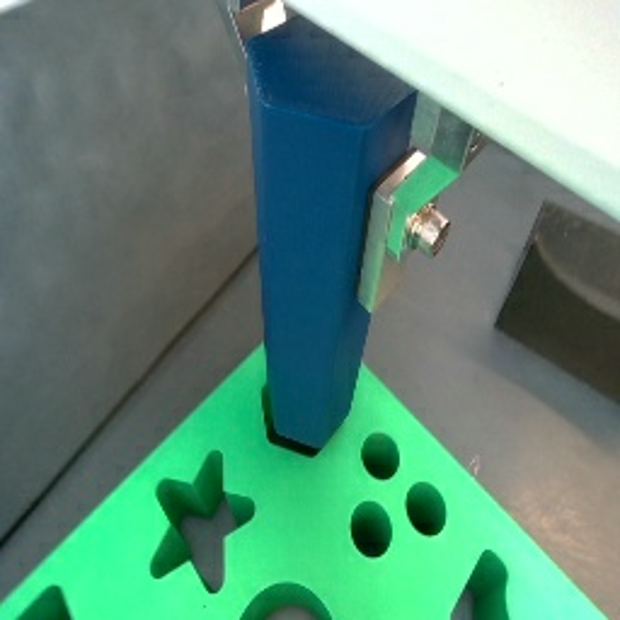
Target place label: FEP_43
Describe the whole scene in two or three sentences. A long blue block with angled sides stands with its lower end at an opening in a bright green board. The board also has a star-shaped hole, a group of three round holes and other cutouts. Metal brackets, one with a bolt, are beside the upper part of the block, and the surroundings are grey.
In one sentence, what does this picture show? It shows a blue block held over a green board with cutouts, with its lower end at one of the openings.
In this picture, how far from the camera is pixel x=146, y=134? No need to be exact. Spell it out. thirty-one centimetres
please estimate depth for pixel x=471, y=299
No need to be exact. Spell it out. thirty-four centimetres
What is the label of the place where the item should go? The item should go to the place labelled FEP_43.
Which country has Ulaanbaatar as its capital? Ulaanbaatar is the capital of Mongolia.
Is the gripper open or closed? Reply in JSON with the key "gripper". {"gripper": "closed"}
